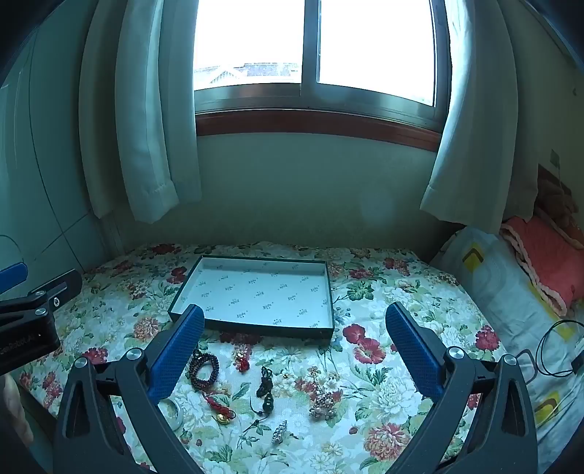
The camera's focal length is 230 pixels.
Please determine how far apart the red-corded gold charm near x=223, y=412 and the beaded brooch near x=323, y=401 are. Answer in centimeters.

15.3cm

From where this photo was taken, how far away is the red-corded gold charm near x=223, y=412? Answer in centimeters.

25.3cm

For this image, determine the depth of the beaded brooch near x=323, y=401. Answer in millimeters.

275mm

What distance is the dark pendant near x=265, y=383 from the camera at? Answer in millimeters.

306mm

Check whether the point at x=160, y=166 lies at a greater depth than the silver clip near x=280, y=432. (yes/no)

Yes

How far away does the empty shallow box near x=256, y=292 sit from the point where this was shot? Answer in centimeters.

50.2cm

